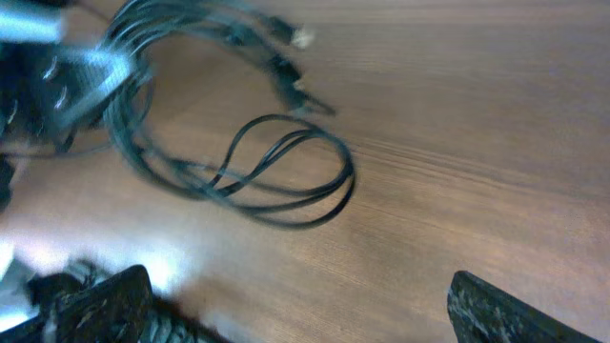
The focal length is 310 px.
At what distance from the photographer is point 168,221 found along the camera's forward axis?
567mm

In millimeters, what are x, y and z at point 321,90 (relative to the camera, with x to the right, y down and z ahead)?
(35, -144, 560)

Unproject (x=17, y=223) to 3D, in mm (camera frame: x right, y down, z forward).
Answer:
(-667, 123, 718)

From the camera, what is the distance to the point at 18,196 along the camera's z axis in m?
0.757

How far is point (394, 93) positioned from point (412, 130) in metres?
0.075

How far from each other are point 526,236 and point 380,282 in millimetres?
184

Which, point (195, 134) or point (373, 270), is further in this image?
point (195, 134)

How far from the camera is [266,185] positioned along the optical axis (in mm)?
523

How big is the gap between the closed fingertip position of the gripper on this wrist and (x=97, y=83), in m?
0.213

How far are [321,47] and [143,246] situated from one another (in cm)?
50.4

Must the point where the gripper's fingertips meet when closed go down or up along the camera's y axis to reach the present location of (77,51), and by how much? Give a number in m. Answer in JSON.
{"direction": "up", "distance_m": 0.117}

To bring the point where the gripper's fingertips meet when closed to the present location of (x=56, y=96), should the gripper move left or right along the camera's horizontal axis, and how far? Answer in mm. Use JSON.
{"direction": "left", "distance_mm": 177}

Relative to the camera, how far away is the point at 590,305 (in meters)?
0.327

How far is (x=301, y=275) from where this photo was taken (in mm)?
445

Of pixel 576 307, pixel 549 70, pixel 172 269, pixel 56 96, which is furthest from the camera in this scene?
pixel 172 269

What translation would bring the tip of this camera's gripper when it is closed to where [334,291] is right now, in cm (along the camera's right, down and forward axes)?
(4.4, 13.0, 32.8)

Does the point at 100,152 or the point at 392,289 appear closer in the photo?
the point at 392,289

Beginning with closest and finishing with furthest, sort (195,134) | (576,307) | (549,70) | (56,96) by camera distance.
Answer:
1. (56,96)
2. (576,307)
3. (549,70)
4. (195,134)

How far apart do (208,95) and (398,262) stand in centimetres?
49.9

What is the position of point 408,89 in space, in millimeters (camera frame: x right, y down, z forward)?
(172, -133, 500)

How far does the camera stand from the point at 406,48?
532 mm

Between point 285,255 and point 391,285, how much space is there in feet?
0.514

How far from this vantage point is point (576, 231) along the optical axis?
0.355 m

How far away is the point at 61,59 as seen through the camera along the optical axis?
0.213 metres

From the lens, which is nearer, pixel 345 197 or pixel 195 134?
pixel 345 197

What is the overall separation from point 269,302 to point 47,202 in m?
0.616

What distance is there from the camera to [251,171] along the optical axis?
0.546m
